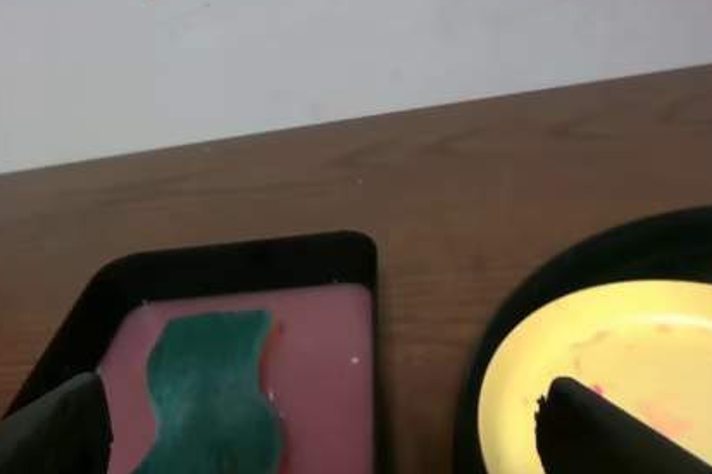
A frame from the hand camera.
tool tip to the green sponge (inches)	6.9
